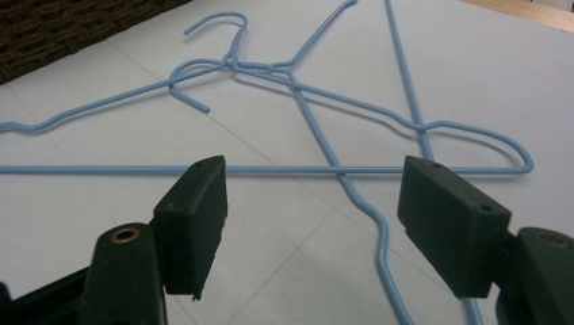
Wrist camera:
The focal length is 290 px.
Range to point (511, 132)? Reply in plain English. Seen from the camera, point (511, 132) lies at a depth of 20.2 cm.
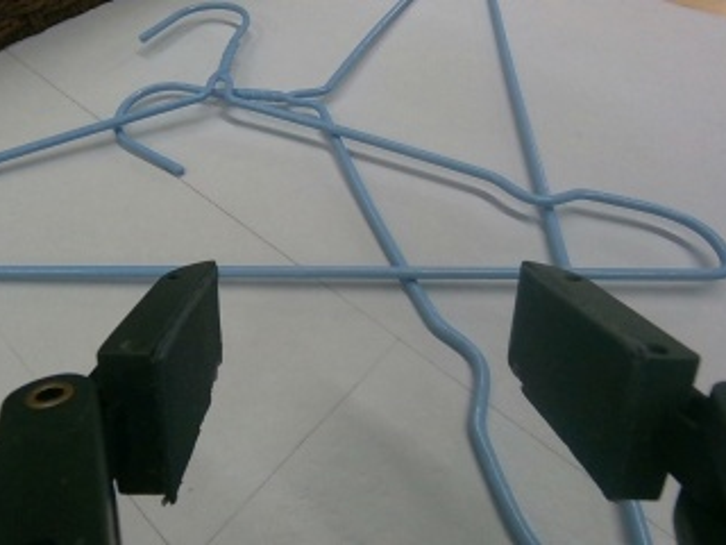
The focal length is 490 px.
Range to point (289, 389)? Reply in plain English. Seen from the camera, point (289, 389) lies at a depth of 15.6 cm.
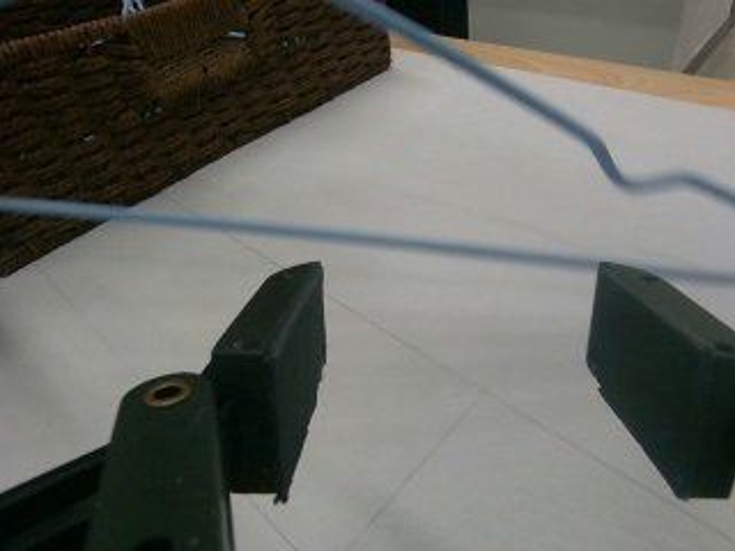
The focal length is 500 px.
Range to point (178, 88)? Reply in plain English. Seen from the camera, point (178, 88) lies at a depth of 35.4 cm.
